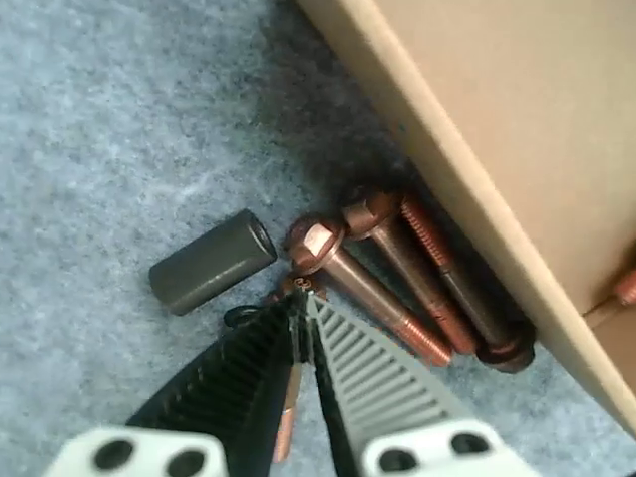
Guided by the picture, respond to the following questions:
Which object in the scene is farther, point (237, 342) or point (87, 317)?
point (87, 317)

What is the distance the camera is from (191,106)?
0.425ft

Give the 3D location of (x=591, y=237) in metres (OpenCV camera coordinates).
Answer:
(0.096, 0.000, 0.160)

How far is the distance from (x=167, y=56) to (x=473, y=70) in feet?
0.292

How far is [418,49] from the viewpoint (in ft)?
0.434

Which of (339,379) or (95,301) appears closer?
(339,379)

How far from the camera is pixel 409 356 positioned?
10.0 cm

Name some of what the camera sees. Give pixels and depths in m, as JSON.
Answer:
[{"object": "nearby sleeve", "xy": [213, 261], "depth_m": 0.130}]

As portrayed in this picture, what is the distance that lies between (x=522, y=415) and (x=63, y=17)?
21.0 centimetres

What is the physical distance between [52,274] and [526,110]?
0.509 ft

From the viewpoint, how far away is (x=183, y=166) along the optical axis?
0.441 feet

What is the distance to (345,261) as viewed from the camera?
14.0 cm

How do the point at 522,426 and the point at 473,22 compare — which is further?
the point at 522,426

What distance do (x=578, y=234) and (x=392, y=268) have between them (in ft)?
0.221

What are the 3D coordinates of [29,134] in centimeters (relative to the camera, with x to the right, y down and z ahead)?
(-8.0, -2.9, 12.6)

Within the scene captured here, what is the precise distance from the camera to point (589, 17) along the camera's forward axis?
13.6cm

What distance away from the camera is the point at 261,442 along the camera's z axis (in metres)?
0.093

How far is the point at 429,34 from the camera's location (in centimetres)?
13.2
